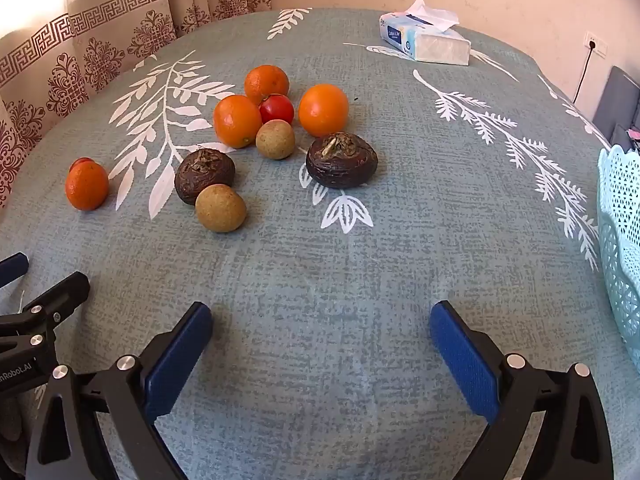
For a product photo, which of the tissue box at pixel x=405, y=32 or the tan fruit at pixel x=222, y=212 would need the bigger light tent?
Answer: The tissue box
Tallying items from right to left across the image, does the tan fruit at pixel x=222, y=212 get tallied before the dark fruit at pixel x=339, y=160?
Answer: No
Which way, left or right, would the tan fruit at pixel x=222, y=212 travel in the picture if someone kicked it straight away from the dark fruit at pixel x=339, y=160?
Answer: Left
